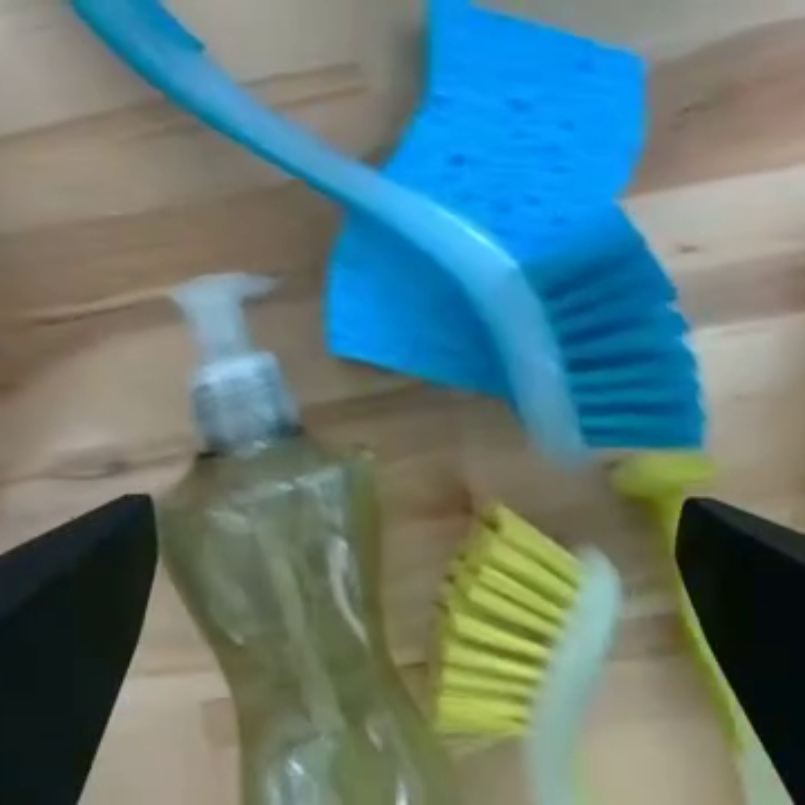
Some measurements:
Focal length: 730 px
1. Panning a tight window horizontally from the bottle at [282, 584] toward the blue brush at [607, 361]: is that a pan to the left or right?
Right.
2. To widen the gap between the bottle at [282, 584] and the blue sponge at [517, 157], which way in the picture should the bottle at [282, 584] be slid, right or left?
Left.
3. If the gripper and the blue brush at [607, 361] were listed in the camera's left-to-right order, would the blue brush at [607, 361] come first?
No.
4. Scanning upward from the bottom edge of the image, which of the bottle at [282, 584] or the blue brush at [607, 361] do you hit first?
The bottle.
